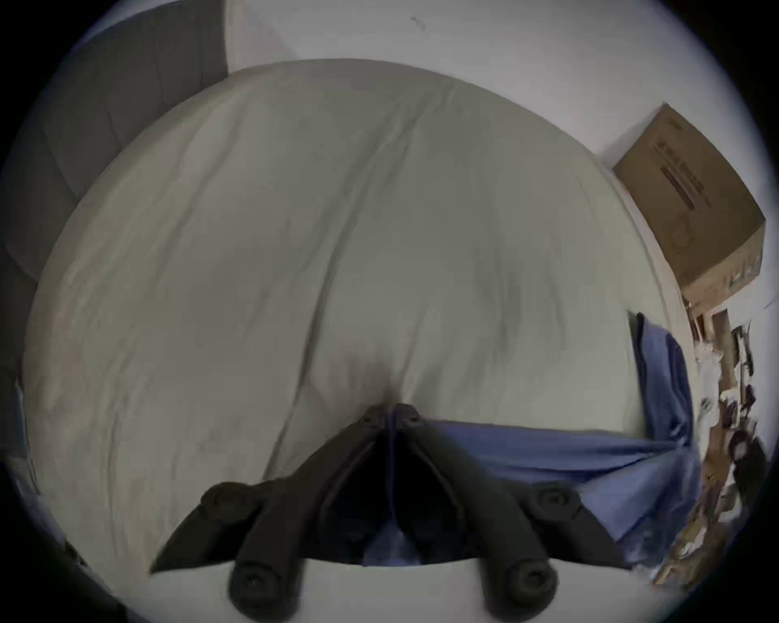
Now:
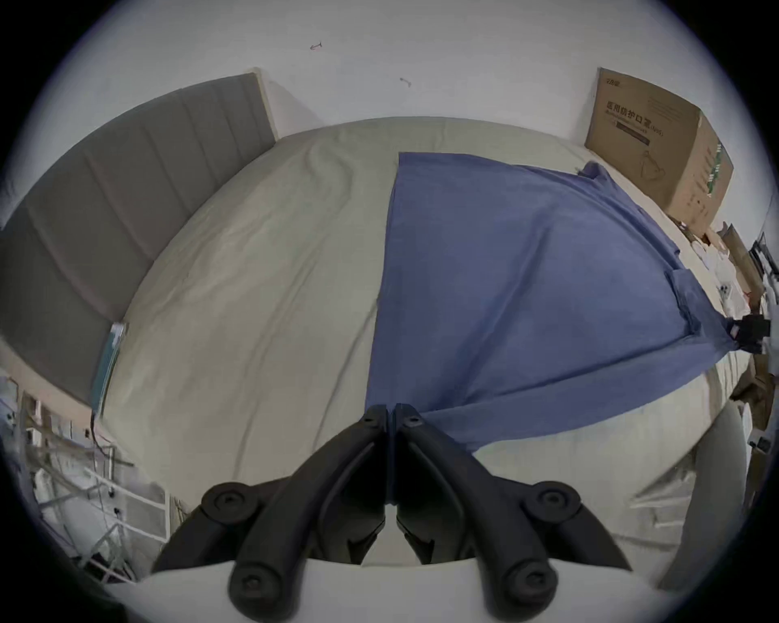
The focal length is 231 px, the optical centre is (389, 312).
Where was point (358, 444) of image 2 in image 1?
on the gripper
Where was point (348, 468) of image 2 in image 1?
on the gripper
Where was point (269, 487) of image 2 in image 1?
on the gripper
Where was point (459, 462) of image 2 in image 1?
on the gripper
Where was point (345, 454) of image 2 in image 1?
on the gripper
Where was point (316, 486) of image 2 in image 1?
on the gripper
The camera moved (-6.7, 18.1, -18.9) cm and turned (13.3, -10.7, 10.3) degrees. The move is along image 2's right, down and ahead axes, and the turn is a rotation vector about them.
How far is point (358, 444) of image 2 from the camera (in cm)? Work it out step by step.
In image 1: it moves with the camera, so can't triangulate
Estimated depth ≈ 7.3 cm
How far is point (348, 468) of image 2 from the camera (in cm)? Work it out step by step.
In image 1: it moves with the camera, so can't triangulate
Estimated depth ≈ 6.3 cm
